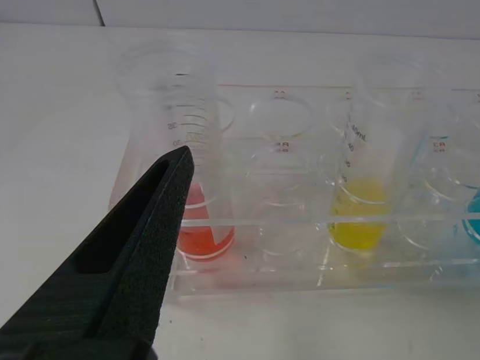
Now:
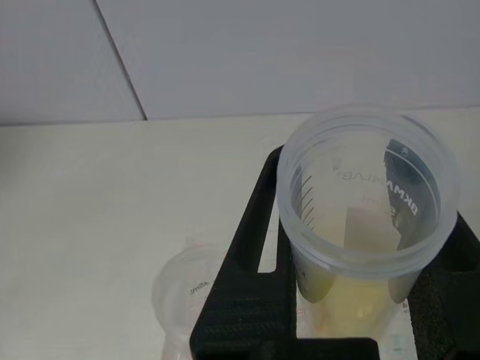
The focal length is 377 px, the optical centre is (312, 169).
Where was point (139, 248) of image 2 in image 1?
[100, 132]
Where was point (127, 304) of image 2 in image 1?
[87, 179]
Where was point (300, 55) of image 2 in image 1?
out of view
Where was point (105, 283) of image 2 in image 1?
[63, 160]
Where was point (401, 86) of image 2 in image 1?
[371, 8]
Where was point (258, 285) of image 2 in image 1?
on the gripper
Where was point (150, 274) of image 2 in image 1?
[111, 154]
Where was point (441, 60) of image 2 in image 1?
out of view
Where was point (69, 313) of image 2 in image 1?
[23, 184]
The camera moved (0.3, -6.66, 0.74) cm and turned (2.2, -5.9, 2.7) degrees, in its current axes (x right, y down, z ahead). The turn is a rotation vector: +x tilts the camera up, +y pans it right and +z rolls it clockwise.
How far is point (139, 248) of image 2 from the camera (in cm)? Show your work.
Match in image 1: (100, 132)
Lens distortion: small
With the camera's turn undone = (100, 132) rotated by (-2.2, 5.9, -2.7) degrees = (148, 157)
Parallax in y = 157 - 248 = -91 px
Pixels from centre = 157 - 169 = -12 px
Depth = (focal length * move down - pixels from centre * move ahead) / parallax = (377 * (-6.66) - (-12) * 0.74) / (-91) = (-2510.82 - (-8.88)) / (-91) = -2501.94 / (-91) = 27.5 cm
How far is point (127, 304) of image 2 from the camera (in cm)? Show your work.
Match in image 1: (87, 179)
Lens distortion: small
With the camera's turn undone = (87, 179) rotated by (-2.2, 5.9, -2.7) degrees = (137, 202)
Parallax in y = 202 - 304 = -102 px
Pixels from centre = 202 - 169 = 33 px
Depth = (focal length * move down - pixels from centre * move ahead) / parallax = (377 * (-6.66) - 33 * 0.74) / (-102) = (-2510.82 - 24.42) / (-102) = -2535.24 / (-102) = 24.9 cm
